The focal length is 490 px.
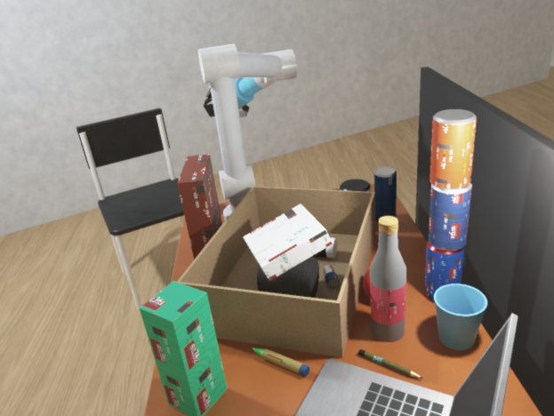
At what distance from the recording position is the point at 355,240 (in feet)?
3.797

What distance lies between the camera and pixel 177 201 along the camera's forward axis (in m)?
2.401

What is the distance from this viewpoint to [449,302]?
85.7 centimetres

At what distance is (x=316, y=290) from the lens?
99.2 centimetres

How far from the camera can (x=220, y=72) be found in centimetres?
108.2

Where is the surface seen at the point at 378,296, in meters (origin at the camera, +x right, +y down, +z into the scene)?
(0.171, 0.149, 0.822)

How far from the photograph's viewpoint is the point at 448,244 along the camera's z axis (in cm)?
86.3

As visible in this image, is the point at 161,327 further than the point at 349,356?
No

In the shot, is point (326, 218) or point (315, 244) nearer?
point (315, 244)

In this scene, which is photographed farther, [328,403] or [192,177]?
[192,177]

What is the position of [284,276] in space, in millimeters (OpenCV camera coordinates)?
(14, 134, 949)

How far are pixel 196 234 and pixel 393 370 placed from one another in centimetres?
53.2

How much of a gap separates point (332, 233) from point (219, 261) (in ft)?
1.013

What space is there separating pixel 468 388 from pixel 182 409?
428 millimetres

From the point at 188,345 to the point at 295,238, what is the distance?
31.2 centimetres

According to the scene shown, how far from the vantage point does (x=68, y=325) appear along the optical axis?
2363mm

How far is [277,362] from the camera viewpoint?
831 mm
